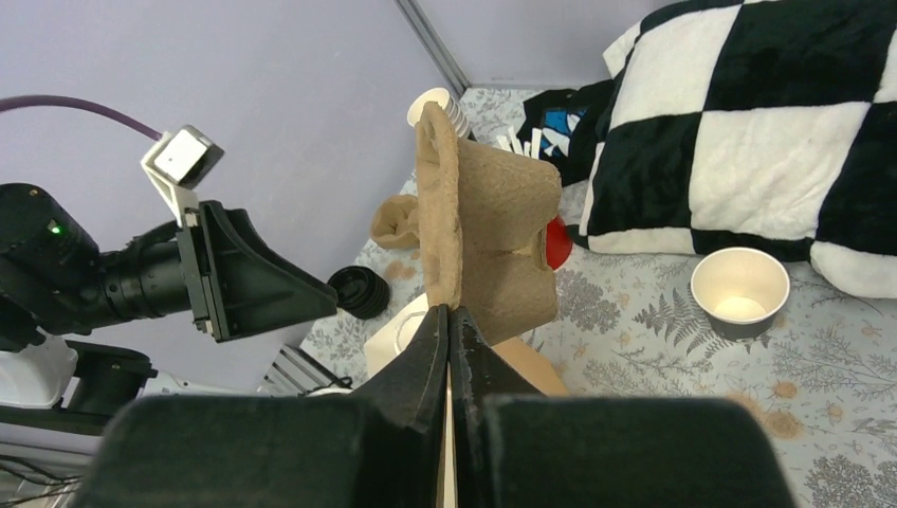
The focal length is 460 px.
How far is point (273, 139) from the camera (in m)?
0.831
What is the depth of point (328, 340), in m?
0.908
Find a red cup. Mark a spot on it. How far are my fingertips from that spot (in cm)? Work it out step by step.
Where the fingertips would meet: pixel (450, 315), depth ≈ 14.9 cm
Red cup: pixel (559, 243), depth ≈ 70.3 cm
Forward = object depth - fingertip depth = 70.3 - 14.9 = 55.4 cm
Right of the fingertips ≈ 16.4 cm
Down from the fingertips ≈ -4.2 cm
Straight-line distance = sqrt(forward^2 + right^2 + down^2) = sqrt(55.4^2 + 16.4^2 + (-4.2)^2) = 57.9 cm
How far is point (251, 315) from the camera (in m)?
0.334
